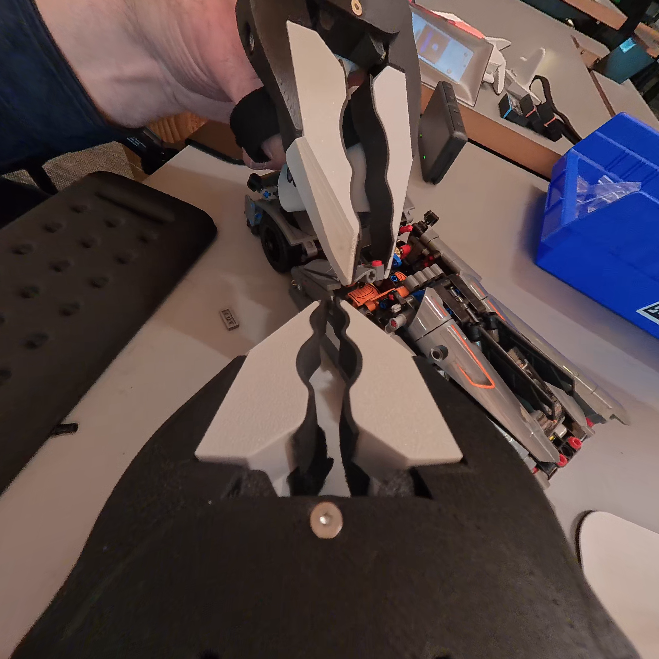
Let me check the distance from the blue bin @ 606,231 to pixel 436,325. 24.9cm
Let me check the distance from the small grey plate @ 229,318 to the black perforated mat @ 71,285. 8.9cm
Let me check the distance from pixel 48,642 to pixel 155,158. 37.4cm
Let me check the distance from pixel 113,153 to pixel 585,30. 194.9cm
